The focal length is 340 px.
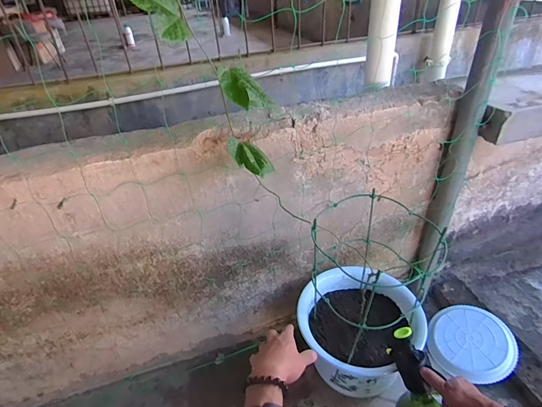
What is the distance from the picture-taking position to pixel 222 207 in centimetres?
84.8

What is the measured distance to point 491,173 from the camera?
1104mm

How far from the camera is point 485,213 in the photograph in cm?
120.9

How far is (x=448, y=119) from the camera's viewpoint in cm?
89.9

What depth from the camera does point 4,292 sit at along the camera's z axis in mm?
807

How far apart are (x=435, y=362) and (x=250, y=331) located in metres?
0.587

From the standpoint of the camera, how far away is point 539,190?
48.56 inches

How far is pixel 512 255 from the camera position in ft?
4.559

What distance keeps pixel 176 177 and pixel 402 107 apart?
22.41 inches

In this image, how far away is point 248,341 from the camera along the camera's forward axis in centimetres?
115.6

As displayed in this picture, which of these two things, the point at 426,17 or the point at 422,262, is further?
the point at 426,17

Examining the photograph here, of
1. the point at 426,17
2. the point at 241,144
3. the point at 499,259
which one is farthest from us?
the point at 426,17

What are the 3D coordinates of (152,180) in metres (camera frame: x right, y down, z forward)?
(-0.261, -0.050, 0.755)

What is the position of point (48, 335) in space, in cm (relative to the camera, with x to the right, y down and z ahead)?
(-59.0, 35.0, 91.1)

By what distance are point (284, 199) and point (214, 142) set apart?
23.3cm

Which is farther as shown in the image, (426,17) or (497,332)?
(426,17)

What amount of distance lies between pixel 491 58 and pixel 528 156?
52.3 centimetres

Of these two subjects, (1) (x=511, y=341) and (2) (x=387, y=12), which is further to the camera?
(1) (x=511, y=341)

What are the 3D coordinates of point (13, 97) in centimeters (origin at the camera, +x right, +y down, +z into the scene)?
(-86.5, -35.8, 115.6)

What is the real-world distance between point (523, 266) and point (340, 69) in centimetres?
110.5

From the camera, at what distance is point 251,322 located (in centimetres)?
113.1

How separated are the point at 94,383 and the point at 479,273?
4.643 feet

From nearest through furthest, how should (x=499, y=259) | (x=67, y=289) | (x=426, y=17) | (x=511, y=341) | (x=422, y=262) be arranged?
(x=67, y=289), (x=511, y=341), (x=422, y=262), (x=499, y=259), (x=426, y=17)
